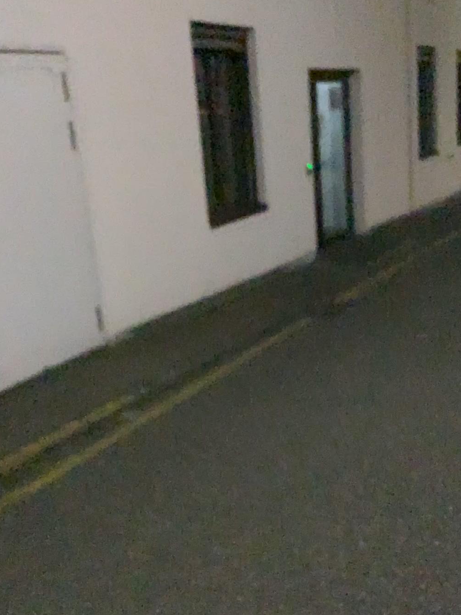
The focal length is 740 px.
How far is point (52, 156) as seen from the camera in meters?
5.02

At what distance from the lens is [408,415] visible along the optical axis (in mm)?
3854

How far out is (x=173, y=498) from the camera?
128 inches

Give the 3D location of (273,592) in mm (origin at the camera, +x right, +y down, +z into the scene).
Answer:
(146, 965, 2497)

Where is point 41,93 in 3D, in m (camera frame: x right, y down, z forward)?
(-1.24, -1.40, 4.92)

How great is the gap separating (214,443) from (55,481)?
2.65 ft

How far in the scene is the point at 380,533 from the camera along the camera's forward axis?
9.15 feet

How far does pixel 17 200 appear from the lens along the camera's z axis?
4750 mm

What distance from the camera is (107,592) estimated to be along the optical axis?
2.60m

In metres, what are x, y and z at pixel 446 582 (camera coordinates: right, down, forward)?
(0.72, 0.92, 2.46)

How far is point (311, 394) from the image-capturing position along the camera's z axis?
4.32m

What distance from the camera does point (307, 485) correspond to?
3239 mm

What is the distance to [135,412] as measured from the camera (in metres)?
4.31

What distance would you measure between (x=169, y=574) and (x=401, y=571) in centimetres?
82
